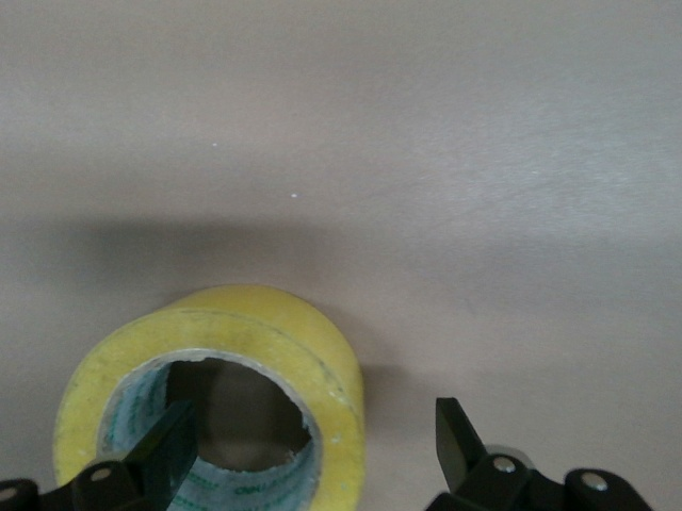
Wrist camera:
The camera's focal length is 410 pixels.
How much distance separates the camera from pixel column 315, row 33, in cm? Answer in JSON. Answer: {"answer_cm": 15.9}
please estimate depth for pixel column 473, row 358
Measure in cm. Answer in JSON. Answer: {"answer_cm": 17.0}
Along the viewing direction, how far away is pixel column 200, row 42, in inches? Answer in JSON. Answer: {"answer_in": 6.3}
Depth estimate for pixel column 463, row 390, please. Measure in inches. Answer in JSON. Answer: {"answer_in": 6.8}
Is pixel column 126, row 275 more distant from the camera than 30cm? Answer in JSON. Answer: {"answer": false}
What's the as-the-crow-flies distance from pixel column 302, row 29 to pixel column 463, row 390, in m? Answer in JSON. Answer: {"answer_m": 0.159}
